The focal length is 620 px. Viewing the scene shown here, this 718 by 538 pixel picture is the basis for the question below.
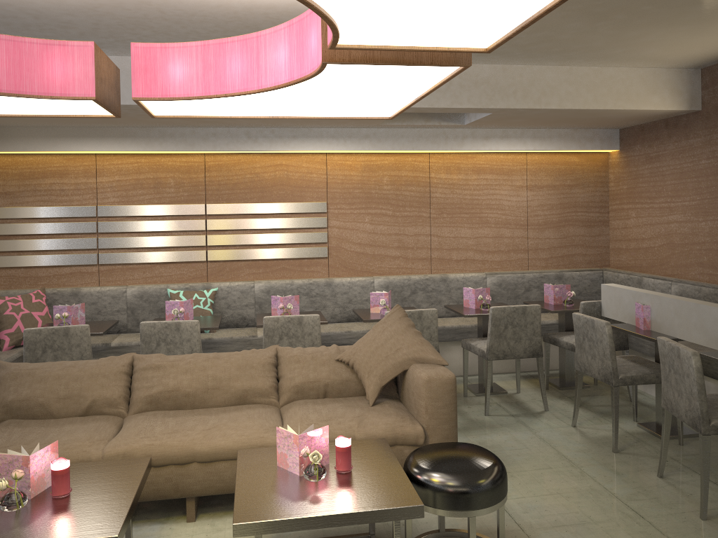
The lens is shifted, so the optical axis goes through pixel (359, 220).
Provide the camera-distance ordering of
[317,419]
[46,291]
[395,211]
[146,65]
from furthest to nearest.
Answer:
[395,211], [46,291], [317,419], [146,65]

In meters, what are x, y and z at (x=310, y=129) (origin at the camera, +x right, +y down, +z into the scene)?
(-0.43, -0.79, 5.41)

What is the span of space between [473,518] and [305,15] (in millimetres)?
1931

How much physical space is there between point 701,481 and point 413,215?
3.34 meters

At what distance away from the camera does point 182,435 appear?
293 cm

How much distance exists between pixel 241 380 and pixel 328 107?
5.21 feet

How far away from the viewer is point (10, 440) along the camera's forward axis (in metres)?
2.92

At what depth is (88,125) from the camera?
5017 mm

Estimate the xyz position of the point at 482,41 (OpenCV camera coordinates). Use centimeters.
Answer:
(34, -49, 172)

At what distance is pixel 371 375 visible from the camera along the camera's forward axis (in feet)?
10.9

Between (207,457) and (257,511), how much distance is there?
31.9 inches

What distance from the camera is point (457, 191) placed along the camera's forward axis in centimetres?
583

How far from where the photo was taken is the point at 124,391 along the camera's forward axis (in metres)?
3.30

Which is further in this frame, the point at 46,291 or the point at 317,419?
the point at 46,291

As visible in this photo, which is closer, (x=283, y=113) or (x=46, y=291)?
(x=283, y=113)

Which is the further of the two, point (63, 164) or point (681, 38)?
point (63, 164)

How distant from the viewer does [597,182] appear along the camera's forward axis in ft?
19.9

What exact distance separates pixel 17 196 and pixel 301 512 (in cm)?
423

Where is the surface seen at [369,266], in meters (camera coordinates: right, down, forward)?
(0.09, 0.43, 5.70)

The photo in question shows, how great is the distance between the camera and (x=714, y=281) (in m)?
4.72

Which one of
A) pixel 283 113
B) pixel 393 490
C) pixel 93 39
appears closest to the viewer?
pixel 393 490

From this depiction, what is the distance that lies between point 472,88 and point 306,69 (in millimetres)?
2645

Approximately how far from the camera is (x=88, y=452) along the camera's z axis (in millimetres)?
2801
